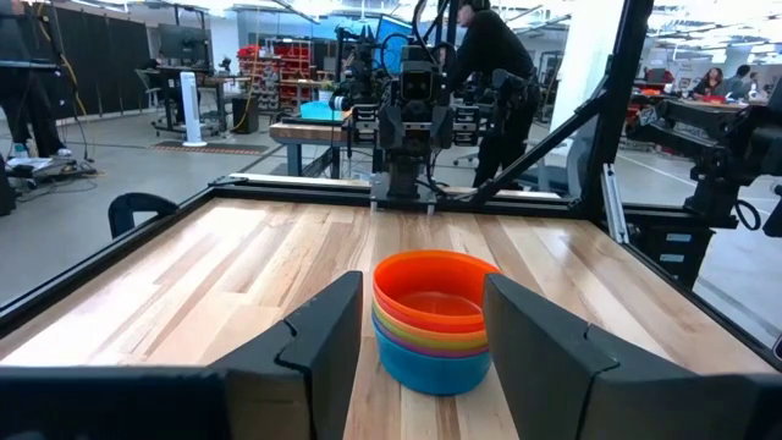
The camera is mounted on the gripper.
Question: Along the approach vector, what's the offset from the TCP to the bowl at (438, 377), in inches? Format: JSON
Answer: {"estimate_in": 6.0}

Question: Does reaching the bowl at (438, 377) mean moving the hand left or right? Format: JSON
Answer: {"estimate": "right"}

